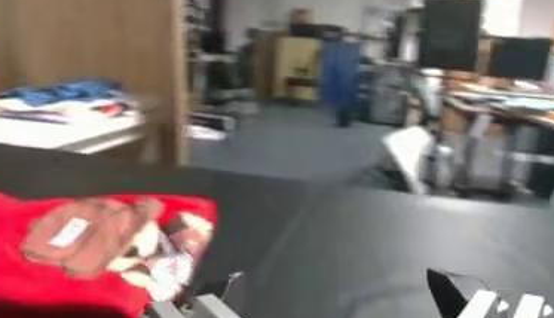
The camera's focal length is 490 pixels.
(1) If you measured from the camera, how much farther would point (x=385, y=0) be than point (x=57, y=48)? [metres] No need to be exact. Just the number.
Solution: 4.7
(2) If you measured from the camera, how much farther would point (x=88, y=61) be than point (x=345, y=302)? [metres] No need to be exact. Just the number.
Solution: 1.3
(3) If you measured from the camera, how much farther would point (x=351, y=12) be than point (x=380, y=303)? [metres] No need to be exact. Just the number.
Solution: 6.2
(4) At what distance from the camera does point (x=284, y=305) appear? [metres] No need to be exact. Just the number.
Solution: 0.4
(5) Point (x=351, y=12) to point (x=385, y=0), how far? [metres] No need to be exact. Just the number.
Solution: 0.5
